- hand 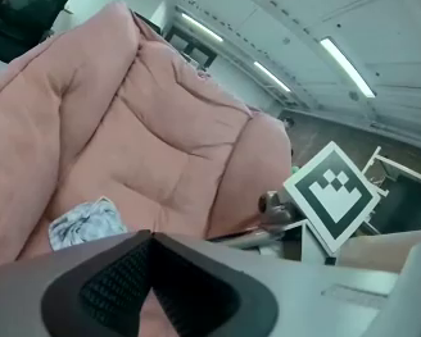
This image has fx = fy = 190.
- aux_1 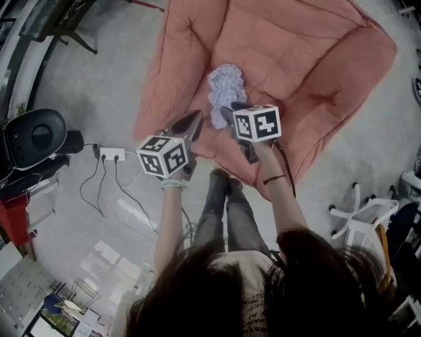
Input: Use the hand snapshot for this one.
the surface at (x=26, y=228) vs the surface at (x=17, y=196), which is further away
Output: The surface at (x=26, y=228).
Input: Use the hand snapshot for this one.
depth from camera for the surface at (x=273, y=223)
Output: 18.1 cm.
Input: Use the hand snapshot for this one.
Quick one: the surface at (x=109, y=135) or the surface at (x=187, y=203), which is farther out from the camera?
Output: The surface at (x=187, y=203).
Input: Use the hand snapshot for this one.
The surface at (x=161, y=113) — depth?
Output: 43.2 cm.
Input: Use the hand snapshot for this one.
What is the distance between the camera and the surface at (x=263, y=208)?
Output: 21.6 cm.
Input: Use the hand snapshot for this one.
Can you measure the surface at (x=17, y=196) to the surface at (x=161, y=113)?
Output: 34.6 cm.
